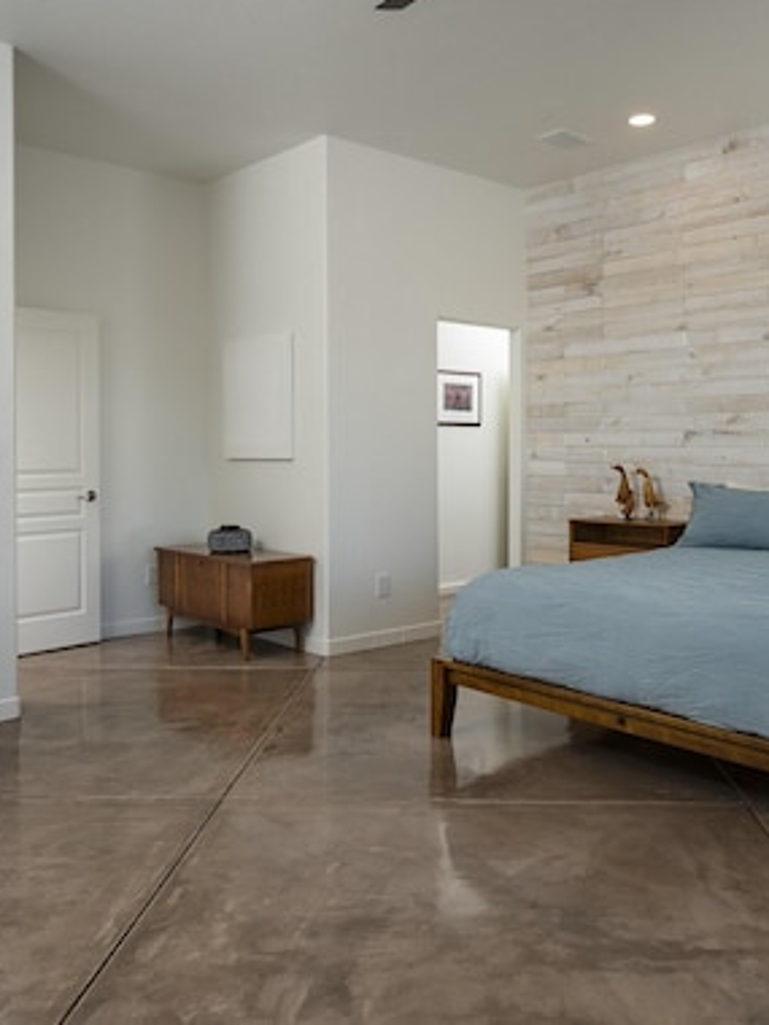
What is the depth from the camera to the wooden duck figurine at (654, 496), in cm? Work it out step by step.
Edge pixels: (647, 468), (657, 519)
Physical span across the line of sight ≈ 31.5 cm
Apparent span = √((657 - 647)² + (519 - 468)²) = 52 px
Focal length ≈ 910 px
Depth = focal length × physical span / apparent span = 910 × 31.5 / 52 = 551.2 cm
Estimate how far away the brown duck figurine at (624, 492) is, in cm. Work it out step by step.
Edge pixels: (619, 463), (630, 520)
Physical span across the line of sight ≈ 34.2 cm
Apparent span = √((630 - 619)² + (520 - 463)²) = 58 px
Depth = focal length × physical span / apparent span = 910 × 34.2 / 58 = 536.6 cm
